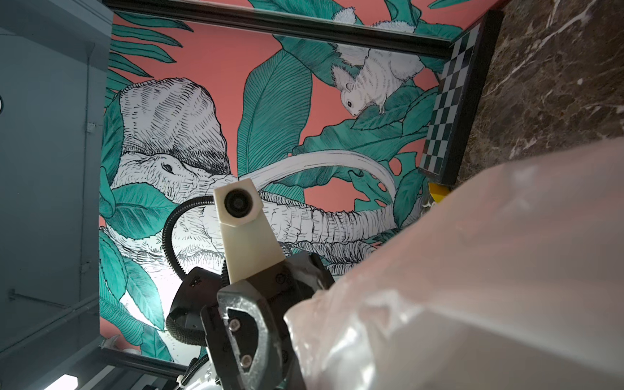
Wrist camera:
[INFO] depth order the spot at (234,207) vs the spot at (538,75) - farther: The spot at (538,75)
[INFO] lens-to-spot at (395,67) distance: 651 mm
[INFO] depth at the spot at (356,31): 634 mm
